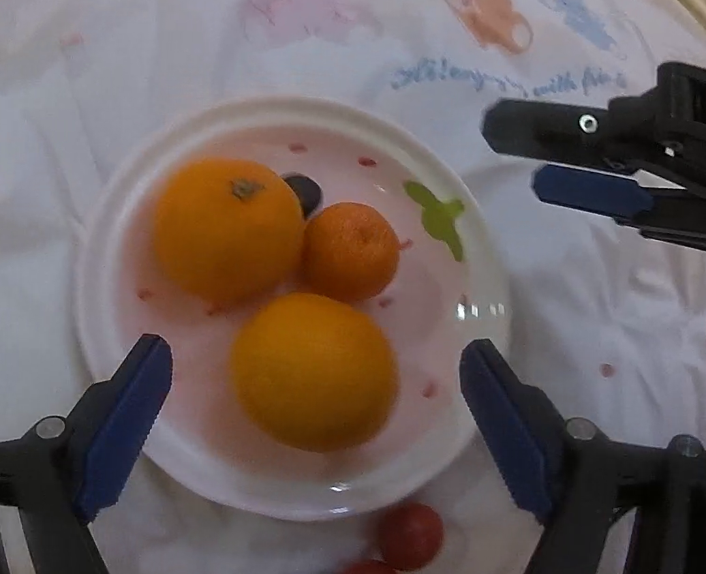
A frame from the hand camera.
Find the distance between the spot at pixel (191, 108) and the camera. Answer in a sentence.
Answer: It's 191 mm away.
What's the z-distance of the spot at pixel (82, 86) from the camera? Tell me briefly.
Answer: About 168 mm.
Along the viewing direction, how far away is the spot at pixel (356, 538)? Answer in a sentence.
Answer: The depth is 169 mm.
